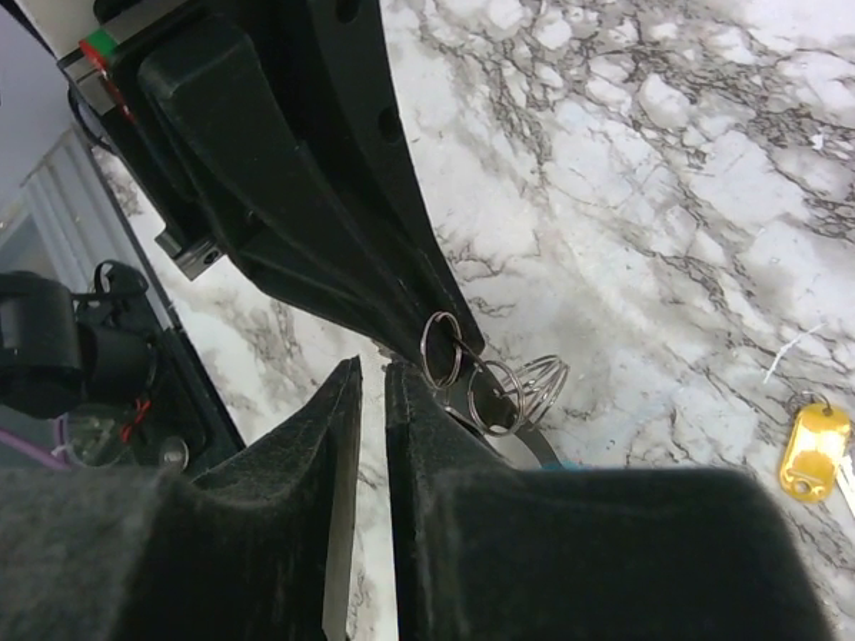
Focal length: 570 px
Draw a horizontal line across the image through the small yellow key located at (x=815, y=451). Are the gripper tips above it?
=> yes
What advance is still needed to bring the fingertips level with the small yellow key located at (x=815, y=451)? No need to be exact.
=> 3 cm
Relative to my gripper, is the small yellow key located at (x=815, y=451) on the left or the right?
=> right
